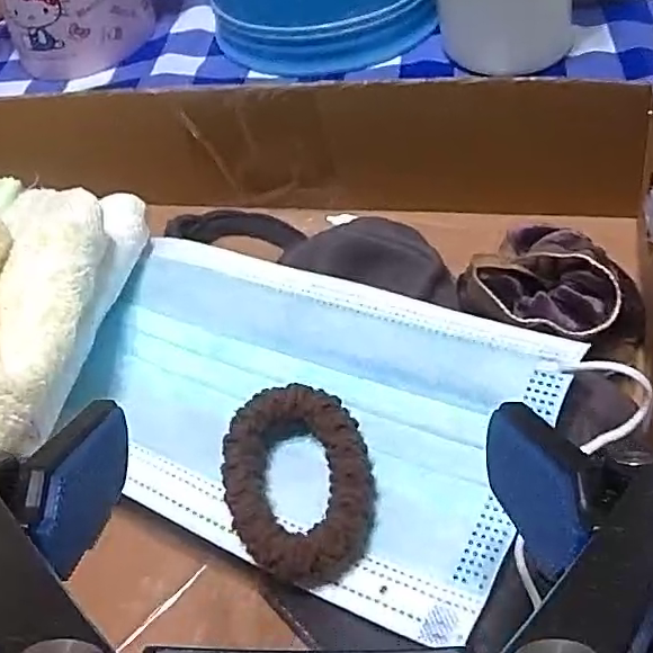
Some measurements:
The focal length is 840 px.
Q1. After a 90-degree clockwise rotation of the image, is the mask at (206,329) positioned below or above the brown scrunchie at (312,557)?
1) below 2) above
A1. 2) above

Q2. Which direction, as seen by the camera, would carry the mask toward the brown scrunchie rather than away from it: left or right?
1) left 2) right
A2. 2) right

